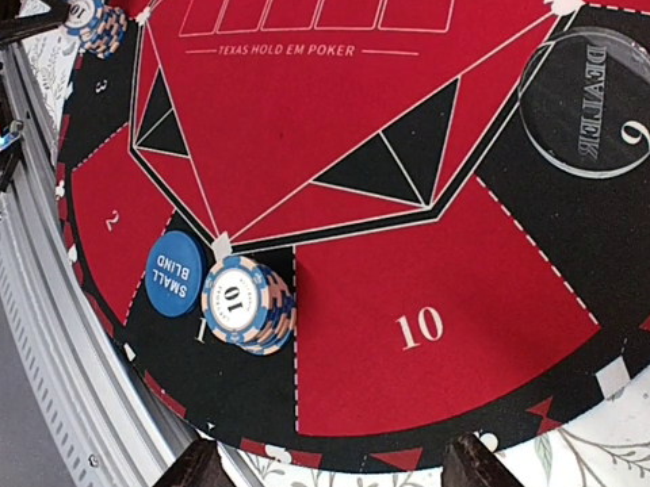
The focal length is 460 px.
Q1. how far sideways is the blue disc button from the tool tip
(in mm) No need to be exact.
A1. Around 84 millimeters to the left.

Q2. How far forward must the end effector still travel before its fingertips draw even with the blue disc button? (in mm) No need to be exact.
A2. 152 millimeters or so.

